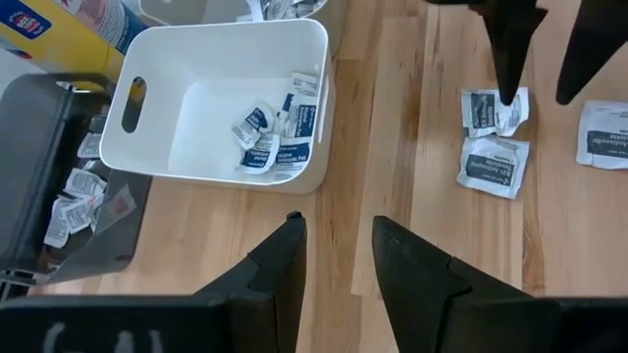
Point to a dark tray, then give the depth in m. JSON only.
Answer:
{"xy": [39, 186], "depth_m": 0.360}

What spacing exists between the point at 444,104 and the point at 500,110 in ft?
0.154

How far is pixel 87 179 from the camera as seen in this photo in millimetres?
360

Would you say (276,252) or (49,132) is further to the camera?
(49,132)

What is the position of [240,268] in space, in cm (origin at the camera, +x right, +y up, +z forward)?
(-1.6, -1.9, 6.8)

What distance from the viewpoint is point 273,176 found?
30.6 cm

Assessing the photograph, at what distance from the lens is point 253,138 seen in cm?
31.5

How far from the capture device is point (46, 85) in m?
0.336

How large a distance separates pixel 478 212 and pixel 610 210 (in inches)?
3.70

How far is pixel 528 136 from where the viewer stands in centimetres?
27.0

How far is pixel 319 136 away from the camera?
257mm

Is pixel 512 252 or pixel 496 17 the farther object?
pixel 512 252

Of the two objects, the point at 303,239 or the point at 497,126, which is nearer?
the point at 303,239

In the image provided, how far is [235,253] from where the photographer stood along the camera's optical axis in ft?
1.011

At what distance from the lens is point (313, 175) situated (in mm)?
267

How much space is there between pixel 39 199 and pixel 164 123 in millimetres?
175

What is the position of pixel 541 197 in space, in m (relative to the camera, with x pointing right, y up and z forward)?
(0.183, -0.015, 0.256)

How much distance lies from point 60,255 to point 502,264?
44.5 centimetres
